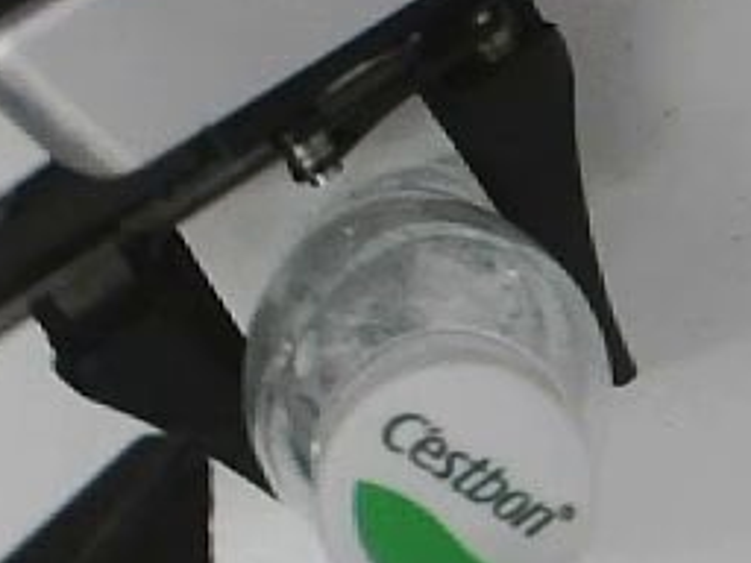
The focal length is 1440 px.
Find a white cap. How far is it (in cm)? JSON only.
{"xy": [456, 473], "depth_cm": 15.5}
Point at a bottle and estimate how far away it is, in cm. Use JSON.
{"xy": [420, 385], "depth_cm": 15.4}
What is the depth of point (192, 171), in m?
0.224
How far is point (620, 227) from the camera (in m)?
0.332
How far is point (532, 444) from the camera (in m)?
0.157
